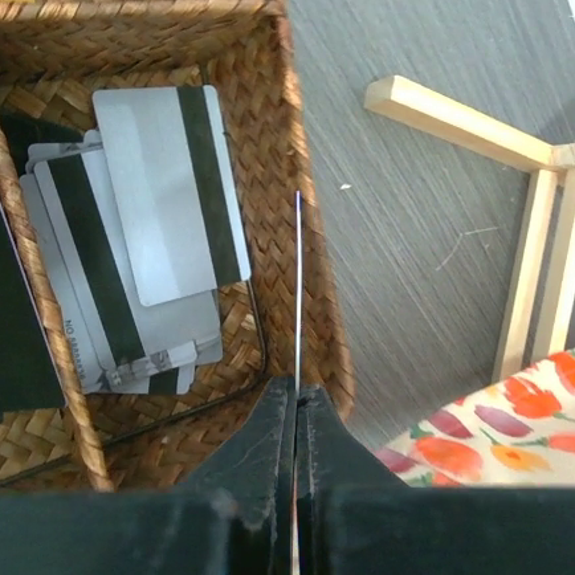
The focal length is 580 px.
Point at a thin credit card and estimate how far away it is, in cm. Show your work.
Location: (160, 121)
Opposite edges: (152, 88), (196, 292)
Size in pixels = sqrt((196 - 152)^2 + (292 - 88)^2) = 209 px
True size ≈ 8.4 cm
Depth = focal length * true size / size in pixels = 580 * 8.4 / 209 = 23.3 cm
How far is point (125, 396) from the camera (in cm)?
25.1
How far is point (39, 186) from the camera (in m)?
0.215
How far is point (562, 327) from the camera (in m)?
0.340
